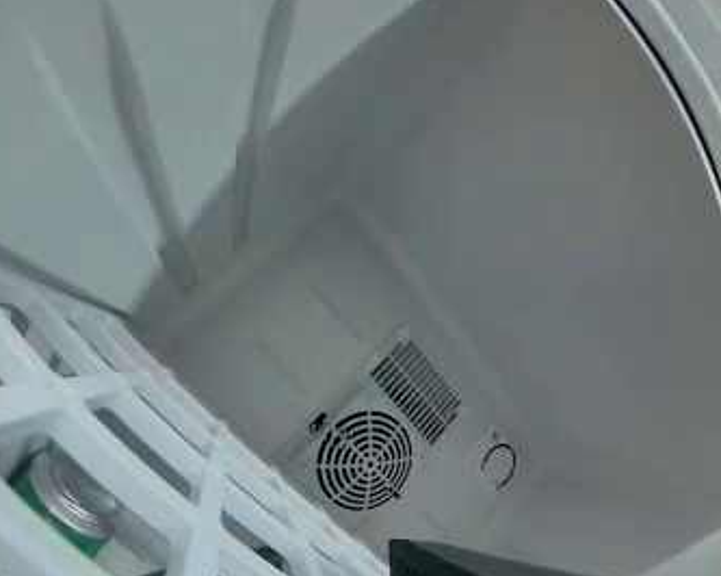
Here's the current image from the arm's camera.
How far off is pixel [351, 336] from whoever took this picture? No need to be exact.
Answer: The range from the camera to pixel [351, 336] is 24 cm.
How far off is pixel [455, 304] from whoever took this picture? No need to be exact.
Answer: The range from the camera to pixel [455, 304] is 26 cm.
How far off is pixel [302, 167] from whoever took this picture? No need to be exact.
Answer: The range from the camera to pixel [302, 167] is 17 cm.
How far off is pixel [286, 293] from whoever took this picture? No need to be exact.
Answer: The range from the camera to pixel [286, 293] is 23 cm.
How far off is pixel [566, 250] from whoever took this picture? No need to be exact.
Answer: The range from the camera to pixel [566, 250] is 16 cm.
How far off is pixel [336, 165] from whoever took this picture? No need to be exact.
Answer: The range from the camera to pixel [336, 165] is 21 cm.
